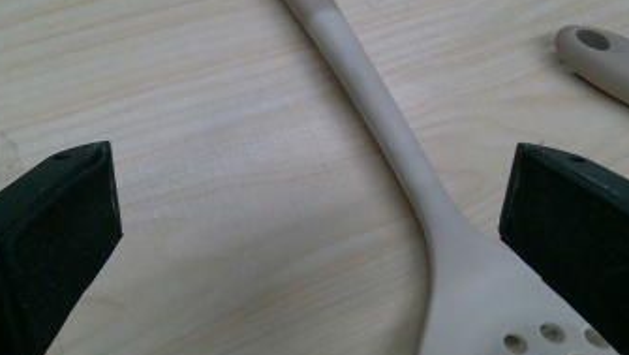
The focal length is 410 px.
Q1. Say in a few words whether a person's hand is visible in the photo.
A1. No, none visible

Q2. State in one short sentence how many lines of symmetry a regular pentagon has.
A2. A regular pentagon has five lines of symmetry.

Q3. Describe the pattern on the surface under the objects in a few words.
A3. Pale wood grain

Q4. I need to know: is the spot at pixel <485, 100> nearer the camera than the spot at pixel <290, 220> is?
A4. Nope

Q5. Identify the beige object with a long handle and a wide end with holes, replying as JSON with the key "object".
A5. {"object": "slotted spatula"}

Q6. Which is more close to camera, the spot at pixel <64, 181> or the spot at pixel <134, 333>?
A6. spot at pixel <64, 181>

